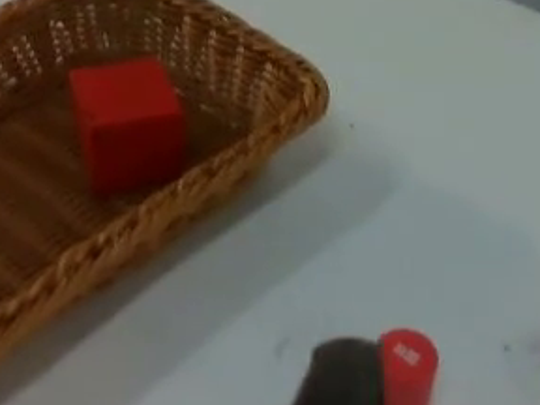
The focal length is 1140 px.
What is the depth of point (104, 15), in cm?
70.4
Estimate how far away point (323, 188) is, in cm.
65.6
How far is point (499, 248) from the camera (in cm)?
63.0
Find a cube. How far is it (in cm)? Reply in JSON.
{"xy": [132, 119], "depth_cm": 58.7}
